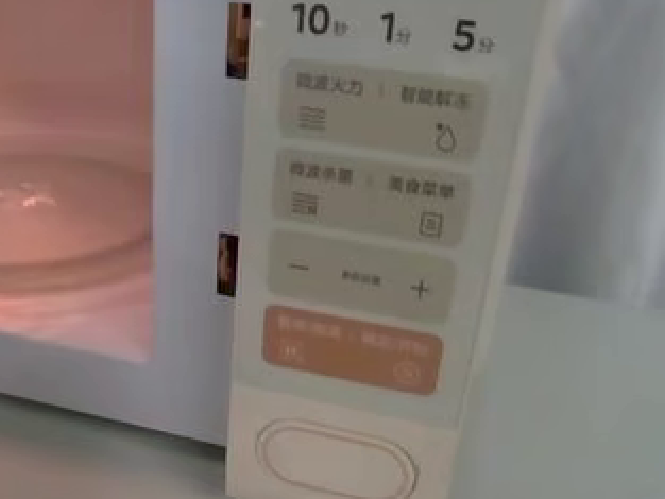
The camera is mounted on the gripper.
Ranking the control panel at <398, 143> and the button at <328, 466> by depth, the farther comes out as the button.
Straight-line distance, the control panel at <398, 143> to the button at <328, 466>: 12.0 cm.
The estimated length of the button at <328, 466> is 5.8 cm.
